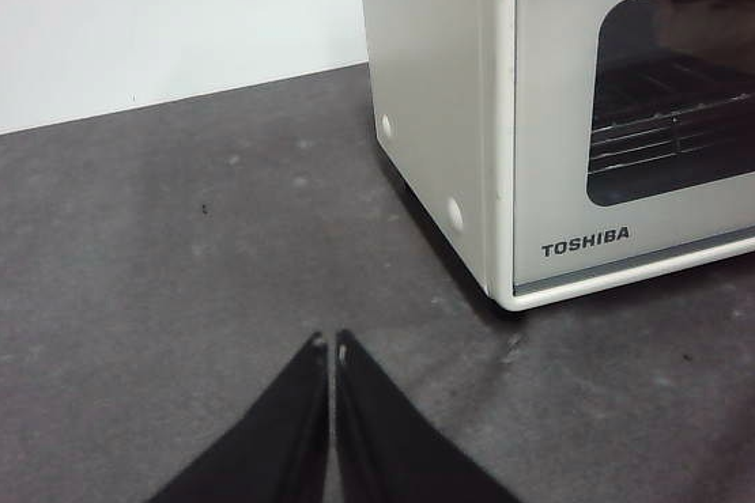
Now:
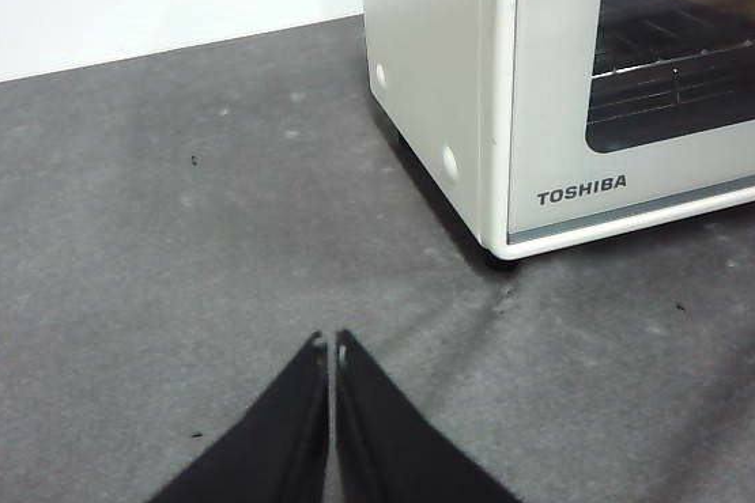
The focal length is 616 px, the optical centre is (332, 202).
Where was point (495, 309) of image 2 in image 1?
[504, 360]
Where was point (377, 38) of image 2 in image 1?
[382, 92]
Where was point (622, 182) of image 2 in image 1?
[625, 234]
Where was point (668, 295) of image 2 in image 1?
[675, 345]
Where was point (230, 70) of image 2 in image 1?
[239, 118]
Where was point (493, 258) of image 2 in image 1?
[499, 309]
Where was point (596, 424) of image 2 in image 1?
[607, 479]
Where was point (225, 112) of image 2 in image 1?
[235, 160]
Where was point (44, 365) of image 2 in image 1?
[56, 418]
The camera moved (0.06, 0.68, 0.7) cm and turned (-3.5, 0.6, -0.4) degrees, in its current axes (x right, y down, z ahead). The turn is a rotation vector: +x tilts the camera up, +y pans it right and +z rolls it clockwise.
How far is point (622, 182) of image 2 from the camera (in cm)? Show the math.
Same point in image 1: (625, 234)
Lens distortion: small
Corrected for the turn = (625, 234) rotated by (3.5, -0.6, 0.4) degrees = (617, 198)
Shift in y = 198 − 182 = 16 px
Pixels from centre = 198 − 202 = -4 px
Depth = (focal length × move down − pixels from centre × move ahead) ÷ shift = (616 × 0.68 − (-4) × 0.7) ÷ 16 = (418.88 − (-2.8)) ÷ 16 = 421.68 ÷ 16 = 26.4 cm
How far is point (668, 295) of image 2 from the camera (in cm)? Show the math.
Same point in image 1: (675, 345)
Lens distortion: small
Corrected for the turn = (675, 345) rotated by (3.5, -0.6, 0.4) degrees = (662, 307)
Shift in y = 307 − 295 = 12 px
Pixels from centre = 307 − 202 = 105 px
Depth = (focal length × move down − pixels from centre × move ahead) ÷ shift = (616 × 0.68 − 105 × 0.7) ÷ 12 = (418.88 − 73.5) ÷ 12 = 345.38 ÷ 12 = 28.8 cm
